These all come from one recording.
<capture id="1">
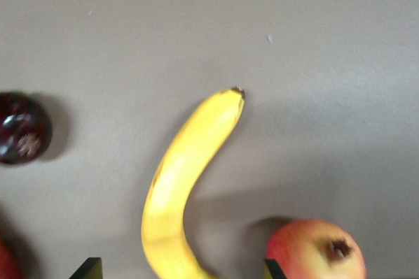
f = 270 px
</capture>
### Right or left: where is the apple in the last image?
right

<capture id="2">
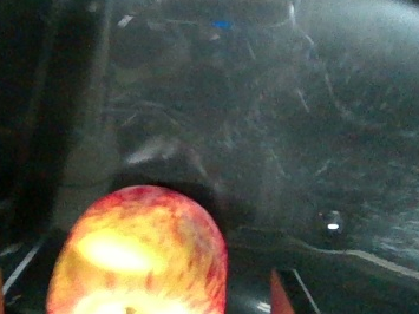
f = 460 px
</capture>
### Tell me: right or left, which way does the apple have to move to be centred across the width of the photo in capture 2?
right

